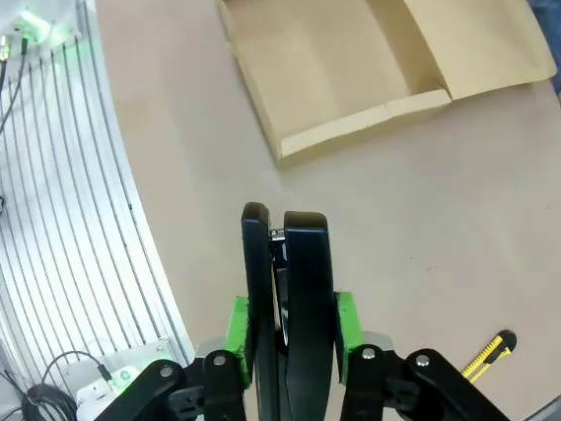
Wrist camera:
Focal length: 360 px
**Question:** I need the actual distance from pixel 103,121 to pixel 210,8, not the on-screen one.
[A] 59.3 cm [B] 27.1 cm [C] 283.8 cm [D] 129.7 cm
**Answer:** [B]

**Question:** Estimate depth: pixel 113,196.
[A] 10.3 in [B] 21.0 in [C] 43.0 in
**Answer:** [B]

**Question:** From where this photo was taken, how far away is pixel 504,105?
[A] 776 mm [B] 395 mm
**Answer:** [B]

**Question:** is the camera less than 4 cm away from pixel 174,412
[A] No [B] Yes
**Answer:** [A]

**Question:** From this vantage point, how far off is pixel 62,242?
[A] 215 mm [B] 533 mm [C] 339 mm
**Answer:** [B]

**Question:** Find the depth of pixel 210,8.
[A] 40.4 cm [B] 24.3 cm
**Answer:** [A]

